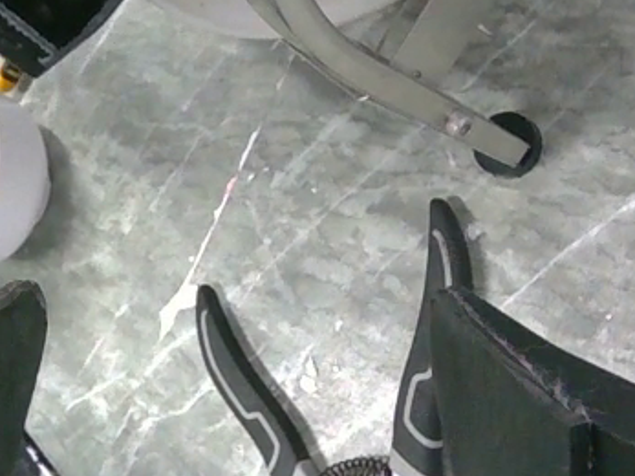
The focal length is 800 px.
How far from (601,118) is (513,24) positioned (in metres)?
0.05

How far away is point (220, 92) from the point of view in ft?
1.25

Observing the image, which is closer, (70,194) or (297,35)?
(297,35)

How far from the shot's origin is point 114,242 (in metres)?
0.41

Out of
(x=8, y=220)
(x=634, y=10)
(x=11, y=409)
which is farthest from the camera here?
(x=8, y=220)

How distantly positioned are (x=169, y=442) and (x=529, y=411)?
0.31 m

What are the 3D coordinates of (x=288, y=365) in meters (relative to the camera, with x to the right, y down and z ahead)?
(-0.013, 0.054, 0.341)

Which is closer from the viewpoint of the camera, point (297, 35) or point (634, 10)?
point (297, 35)

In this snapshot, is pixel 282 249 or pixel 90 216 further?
pixel 90 216

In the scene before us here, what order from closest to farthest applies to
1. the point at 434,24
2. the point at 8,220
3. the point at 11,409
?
the point at 11,409 → the point at 434,24 → the point at 8,220

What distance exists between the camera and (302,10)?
168mm

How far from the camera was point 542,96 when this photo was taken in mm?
288

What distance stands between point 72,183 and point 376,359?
0.22m

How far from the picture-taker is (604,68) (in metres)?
0.28

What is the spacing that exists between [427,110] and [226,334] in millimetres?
169

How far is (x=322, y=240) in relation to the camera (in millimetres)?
337

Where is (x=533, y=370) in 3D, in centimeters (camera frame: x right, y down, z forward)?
(2.6, 1.6, 10.1)

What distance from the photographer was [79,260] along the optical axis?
1.406 feet

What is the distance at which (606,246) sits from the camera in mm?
271

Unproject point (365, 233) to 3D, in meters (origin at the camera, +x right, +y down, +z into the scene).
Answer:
(0.019, -0.002, 0.325)

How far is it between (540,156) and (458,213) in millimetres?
37

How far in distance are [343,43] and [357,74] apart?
0.01m

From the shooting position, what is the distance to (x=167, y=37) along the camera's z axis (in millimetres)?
405
